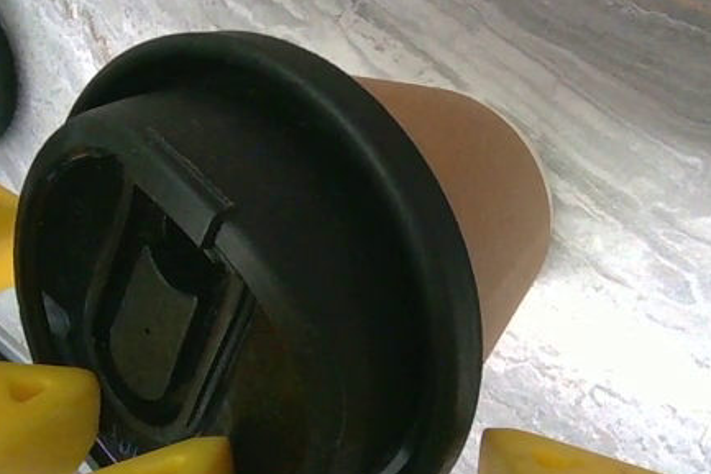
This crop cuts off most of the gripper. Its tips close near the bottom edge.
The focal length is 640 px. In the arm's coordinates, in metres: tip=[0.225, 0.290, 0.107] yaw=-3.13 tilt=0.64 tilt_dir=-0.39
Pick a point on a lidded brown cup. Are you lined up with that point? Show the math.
Lidded brown cup: pixel (268, 287)
Going straight down, the gripper lands at: (357, 464)
Error right in the picture ≈ 0.000 m
Error up in the picture ≈ 0.032 m
Picture right, in the arm's axes = (cos(yaw), sin(yaw)) = (cos(-3.13), sin(-3.13)) = (-1.000, -0.012)
Picture up, in the arm's axes = (-sin(yaw), cos(yaw)) = (0.012, -1.000)
Move = error right * picture right + error up * picture up = 0.000 * (-1.000, -0.012) + 0.032 * (0.012, -1.000) = (0.000, -0.032) m
Target = tip + move = (0.225, 0.290) + (0.000, -0.032) = (0.225, 0.258) m
Distance to move = sqrt(0.000^2 + (-0.032)^2) = 0.032 m
Lined up (within 0.02 m)? 0.032 >= 0.02, so no
